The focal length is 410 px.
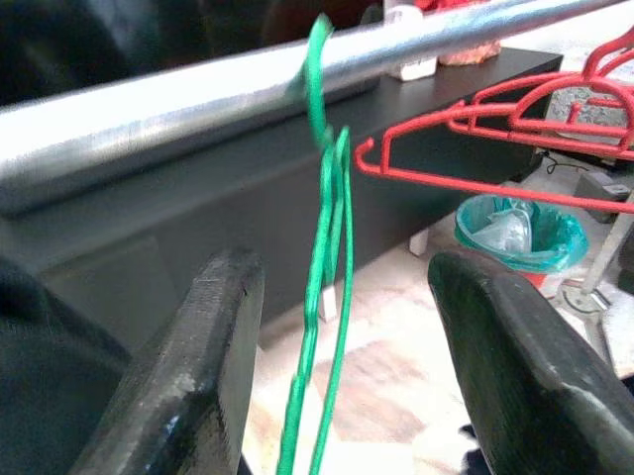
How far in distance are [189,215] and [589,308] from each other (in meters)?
0.670

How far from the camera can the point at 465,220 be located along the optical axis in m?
0.985

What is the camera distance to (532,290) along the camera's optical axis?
7.3 cm

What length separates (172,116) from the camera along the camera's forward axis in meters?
0.115

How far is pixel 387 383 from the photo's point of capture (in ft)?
3.015

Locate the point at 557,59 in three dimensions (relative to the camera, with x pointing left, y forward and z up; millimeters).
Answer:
(-566, 1005, 447)

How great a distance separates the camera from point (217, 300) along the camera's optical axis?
0.069 meters

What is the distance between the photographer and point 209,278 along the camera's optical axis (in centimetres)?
7.5

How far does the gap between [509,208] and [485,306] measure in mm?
1025

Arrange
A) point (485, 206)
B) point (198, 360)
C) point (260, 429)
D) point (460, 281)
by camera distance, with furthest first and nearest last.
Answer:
point (485, 206) > point (260, 429) > point (460, 281) > point (198, 360)

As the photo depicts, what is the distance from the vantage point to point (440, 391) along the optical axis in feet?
2.943

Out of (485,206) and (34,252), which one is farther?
(485,206)

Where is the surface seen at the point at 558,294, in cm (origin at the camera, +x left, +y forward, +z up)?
(-41.4, 73.3, -9.6)

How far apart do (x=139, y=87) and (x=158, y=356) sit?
0.082 m

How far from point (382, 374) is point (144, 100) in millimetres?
911

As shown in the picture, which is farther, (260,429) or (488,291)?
(260,429)

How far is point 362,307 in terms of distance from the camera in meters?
1.087

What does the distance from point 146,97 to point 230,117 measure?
0.026 metres

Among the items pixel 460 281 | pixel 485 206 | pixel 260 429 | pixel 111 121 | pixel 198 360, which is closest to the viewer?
pixel 198 360

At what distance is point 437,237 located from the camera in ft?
4.172

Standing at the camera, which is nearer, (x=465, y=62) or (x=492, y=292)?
(x=492, y=292)

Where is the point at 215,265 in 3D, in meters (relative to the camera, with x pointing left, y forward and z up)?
(0.022, 0.081, -0.005)

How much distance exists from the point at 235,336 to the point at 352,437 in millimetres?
864
